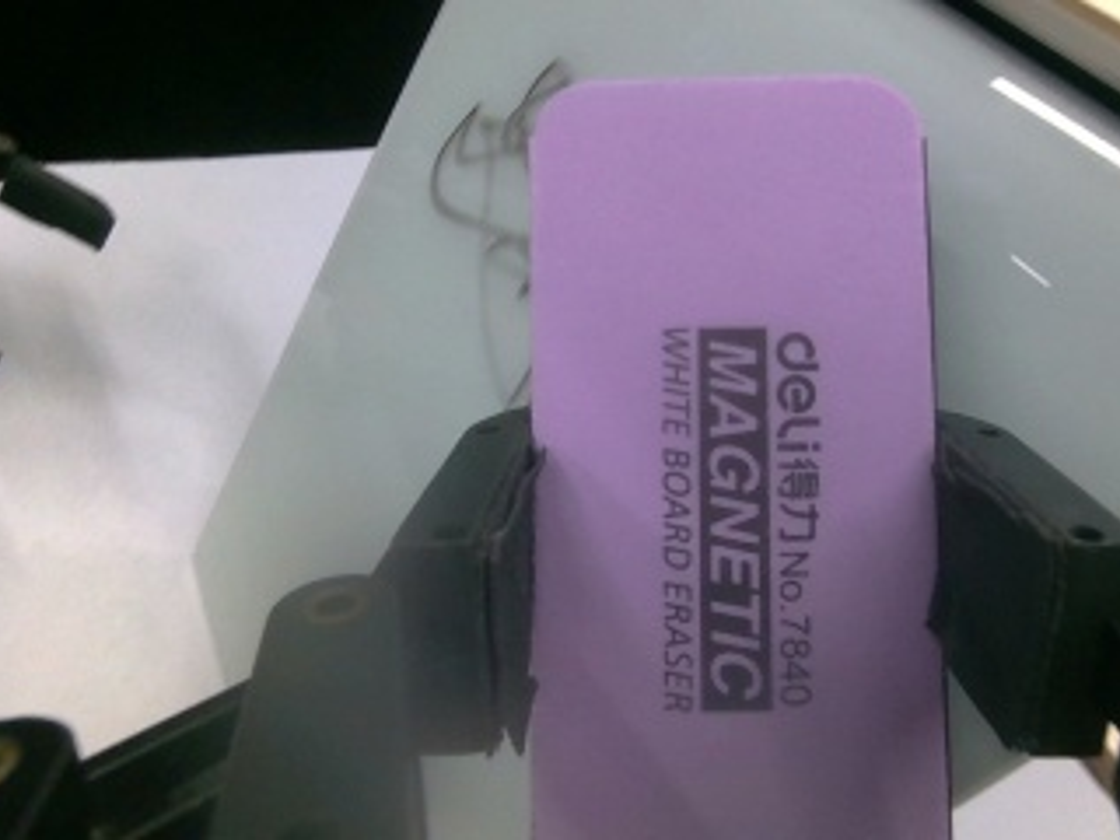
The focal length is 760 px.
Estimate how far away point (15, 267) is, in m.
0.38
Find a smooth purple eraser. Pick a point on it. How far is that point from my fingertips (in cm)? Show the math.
Where the fingertips would meet: pixel (720, 463), depth ≈ 11.2 cm
Smooth purple eraser: pixel (740, 705), depth ≈ 8.5 cm
Ahead = object depth - fingertip depth = 8.5 - 11.2 = -2.7 cm
Right of the fingertips ≈ 0.0 cm
Down from the fingertips ≈ 2.6 cm
Distance = sqrt(ahead^2 + right^2 + down^2) = sqrt((-2.7)^2 + 0.0^2 + 2.6^2) = 3.7 cm
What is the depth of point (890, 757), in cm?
8.5
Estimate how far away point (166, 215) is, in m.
0.43
